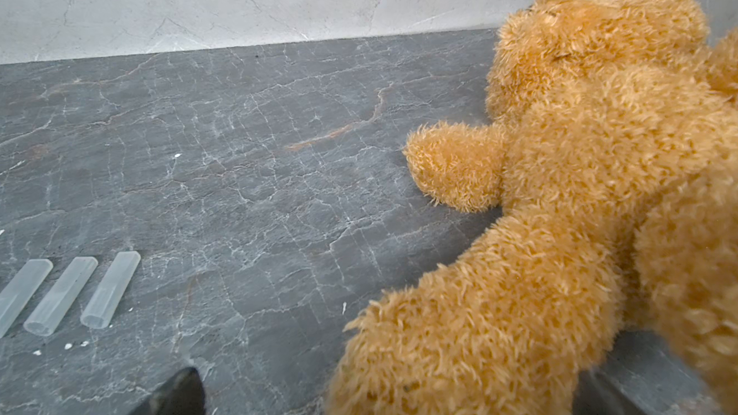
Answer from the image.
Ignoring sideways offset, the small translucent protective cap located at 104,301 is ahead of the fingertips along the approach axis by 0.078 m.
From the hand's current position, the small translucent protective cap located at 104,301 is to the left.
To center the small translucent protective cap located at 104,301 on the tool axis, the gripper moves 0.147 m left and 0.050 m down.
